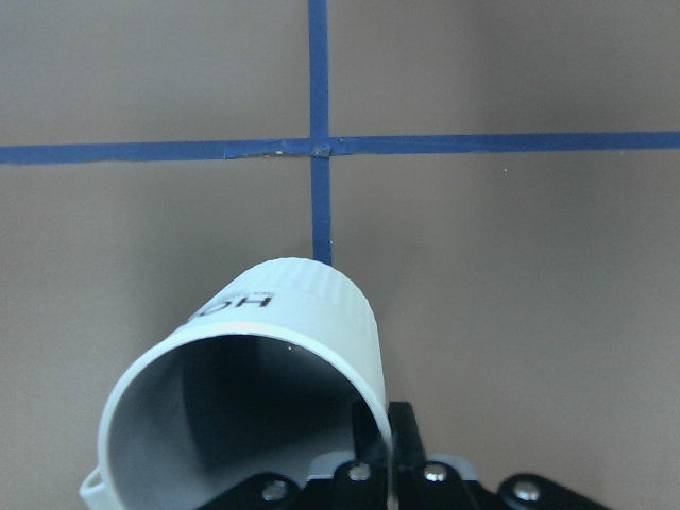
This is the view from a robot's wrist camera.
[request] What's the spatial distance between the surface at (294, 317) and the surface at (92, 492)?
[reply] 7.3 cm
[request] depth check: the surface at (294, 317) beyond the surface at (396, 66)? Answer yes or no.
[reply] no
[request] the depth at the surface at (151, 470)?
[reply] 15.3 cm
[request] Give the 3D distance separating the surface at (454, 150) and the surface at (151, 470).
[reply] 20.6 cm
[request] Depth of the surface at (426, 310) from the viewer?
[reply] 26.5 cm
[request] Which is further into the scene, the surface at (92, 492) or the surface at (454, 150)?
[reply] the surface at (454, 150)
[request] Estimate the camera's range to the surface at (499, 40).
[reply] 26.8 cm
